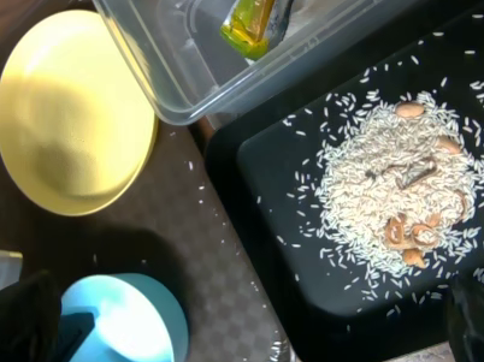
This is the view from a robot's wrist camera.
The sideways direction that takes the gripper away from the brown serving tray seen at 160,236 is right.
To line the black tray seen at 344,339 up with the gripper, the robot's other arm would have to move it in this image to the left.
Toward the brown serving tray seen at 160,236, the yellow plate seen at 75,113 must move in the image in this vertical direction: down.
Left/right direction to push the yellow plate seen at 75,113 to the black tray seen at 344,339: right.
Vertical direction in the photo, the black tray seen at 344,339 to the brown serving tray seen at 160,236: up.
